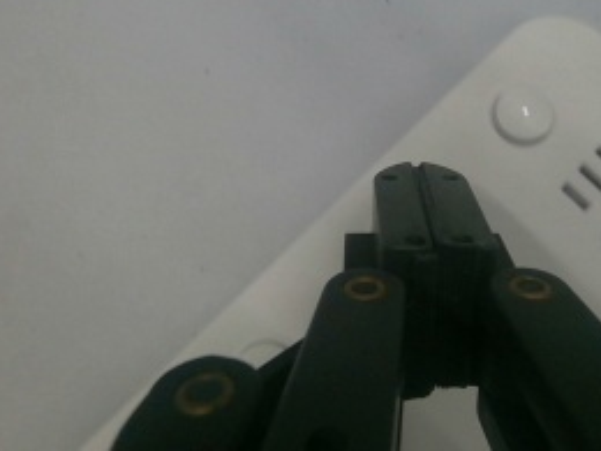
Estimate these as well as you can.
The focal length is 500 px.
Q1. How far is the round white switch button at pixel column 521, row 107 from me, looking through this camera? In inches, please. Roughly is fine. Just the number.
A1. 5

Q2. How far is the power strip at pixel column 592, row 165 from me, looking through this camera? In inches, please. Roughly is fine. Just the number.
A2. 5

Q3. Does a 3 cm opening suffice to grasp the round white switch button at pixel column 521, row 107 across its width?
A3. yes

